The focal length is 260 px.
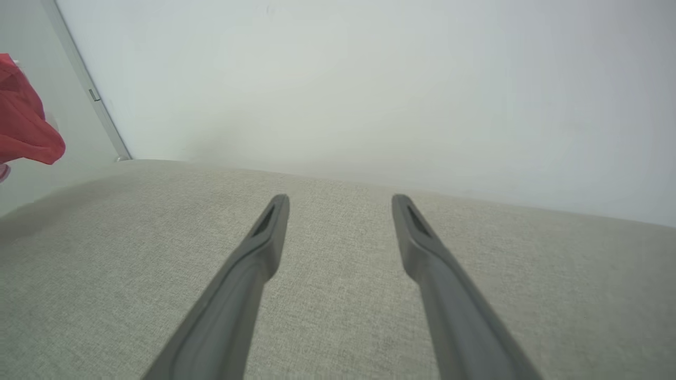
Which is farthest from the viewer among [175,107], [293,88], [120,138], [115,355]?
[120,138]

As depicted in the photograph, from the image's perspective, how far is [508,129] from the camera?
0.452 meters

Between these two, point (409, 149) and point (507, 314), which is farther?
point (409, 149)

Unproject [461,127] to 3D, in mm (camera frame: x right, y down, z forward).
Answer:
(233, -111, 476)

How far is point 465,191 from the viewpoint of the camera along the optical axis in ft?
1.753

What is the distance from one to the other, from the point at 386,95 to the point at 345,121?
0.101 meters

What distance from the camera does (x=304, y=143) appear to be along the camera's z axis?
0.607 metres

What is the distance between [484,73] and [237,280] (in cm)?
49.6

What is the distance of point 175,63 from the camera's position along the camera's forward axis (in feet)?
2.013

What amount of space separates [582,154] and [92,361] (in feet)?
2.280

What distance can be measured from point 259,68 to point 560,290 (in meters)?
0.605

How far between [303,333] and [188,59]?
66.1cm

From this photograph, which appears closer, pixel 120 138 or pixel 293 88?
pixel 293 88

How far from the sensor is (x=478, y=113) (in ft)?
1.492

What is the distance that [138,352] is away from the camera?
0.638ft

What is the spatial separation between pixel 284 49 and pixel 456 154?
1.316 ft

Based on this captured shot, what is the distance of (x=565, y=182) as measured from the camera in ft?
1.512

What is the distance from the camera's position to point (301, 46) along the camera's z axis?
499mm

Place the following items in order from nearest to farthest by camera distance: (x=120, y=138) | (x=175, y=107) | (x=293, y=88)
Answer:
(x=293, y=88) < (x=175, y=107) < (x=120, y=138)

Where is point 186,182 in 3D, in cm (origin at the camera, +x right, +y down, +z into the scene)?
(-25.6, -0.9, 43.5)

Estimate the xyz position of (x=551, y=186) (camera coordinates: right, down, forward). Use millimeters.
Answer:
(406, -3, 473)

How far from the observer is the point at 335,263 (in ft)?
0.854

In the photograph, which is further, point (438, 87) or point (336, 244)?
point (438, 87)
